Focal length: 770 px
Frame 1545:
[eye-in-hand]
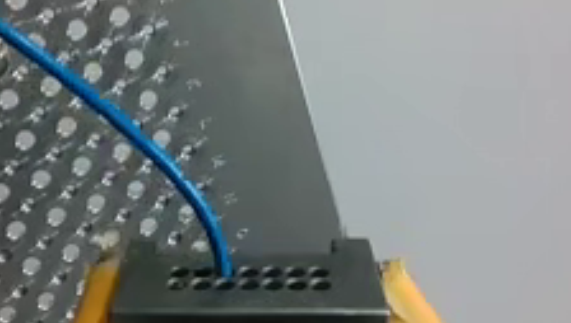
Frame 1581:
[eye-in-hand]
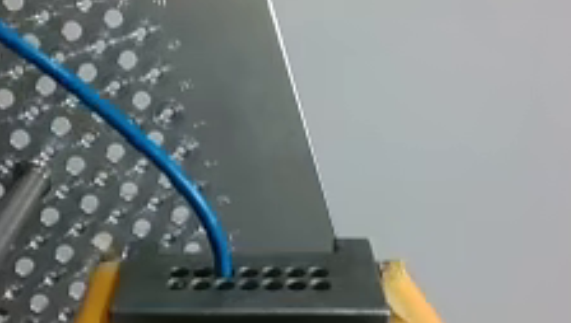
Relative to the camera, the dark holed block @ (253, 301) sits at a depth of 113 mm.
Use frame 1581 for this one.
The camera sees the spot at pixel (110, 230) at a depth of 372 mm.
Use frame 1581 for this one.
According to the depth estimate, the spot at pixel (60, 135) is 359 mm from the camera.
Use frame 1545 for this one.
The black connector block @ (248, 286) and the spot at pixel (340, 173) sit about 275 mm from each other.
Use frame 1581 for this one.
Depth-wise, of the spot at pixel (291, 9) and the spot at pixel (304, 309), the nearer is the spot at pixel (304, 309).
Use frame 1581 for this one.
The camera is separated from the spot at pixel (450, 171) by 436 mm.
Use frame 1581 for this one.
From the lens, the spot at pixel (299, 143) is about 382 mm away.
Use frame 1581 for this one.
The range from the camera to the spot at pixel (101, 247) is 373 mm.
